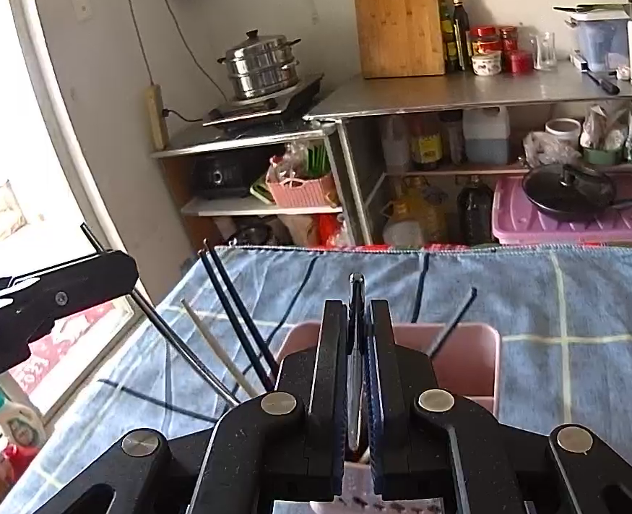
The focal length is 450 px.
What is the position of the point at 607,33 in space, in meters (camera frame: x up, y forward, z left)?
(0.627, 0.961, -0.844)

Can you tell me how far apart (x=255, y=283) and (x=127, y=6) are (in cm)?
129.1

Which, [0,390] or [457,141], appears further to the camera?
[457,141]

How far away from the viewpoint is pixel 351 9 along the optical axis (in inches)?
56.79

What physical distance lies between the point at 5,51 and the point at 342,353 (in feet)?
5.448

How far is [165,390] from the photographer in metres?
0.492

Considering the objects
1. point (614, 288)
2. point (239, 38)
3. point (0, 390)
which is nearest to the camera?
point (614, 288)

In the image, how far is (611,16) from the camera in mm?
912

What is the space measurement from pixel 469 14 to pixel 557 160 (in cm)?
58.6

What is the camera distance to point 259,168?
1.565 m

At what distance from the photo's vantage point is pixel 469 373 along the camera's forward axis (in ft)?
0.961

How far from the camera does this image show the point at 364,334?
11.6cm

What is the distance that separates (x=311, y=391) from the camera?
0.293ft

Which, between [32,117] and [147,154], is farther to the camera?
[147,154]

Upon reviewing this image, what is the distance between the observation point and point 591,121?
3.787 ft

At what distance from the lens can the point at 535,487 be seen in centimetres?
6.5

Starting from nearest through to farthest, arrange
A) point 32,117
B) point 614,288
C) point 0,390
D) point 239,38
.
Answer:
point 614,288 < point 0,390 < point 32,117 < point 239,38

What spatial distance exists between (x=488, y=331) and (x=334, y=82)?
152.7 cm

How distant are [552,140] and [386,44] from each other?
665mm

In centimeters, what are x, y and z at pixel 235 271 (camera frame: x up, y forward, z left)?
(-2.3, 66.9, 12.2)

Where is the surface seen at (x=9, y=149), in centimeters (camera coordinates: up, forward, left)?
(74.3, 278.9, 240.9)

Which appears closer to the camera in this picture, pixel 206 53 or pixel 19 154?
pixel 206 53

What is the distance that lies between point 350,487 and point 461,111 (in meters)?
1.388
